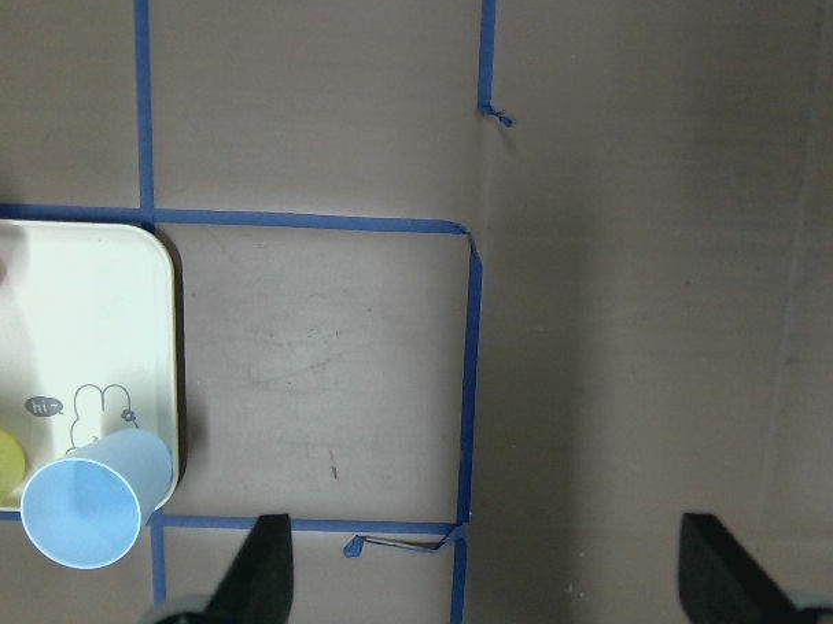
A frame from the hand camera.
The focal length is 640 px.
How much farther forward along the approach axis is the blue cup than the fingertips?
28.6 centimetres
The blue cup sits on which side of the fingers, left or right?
left
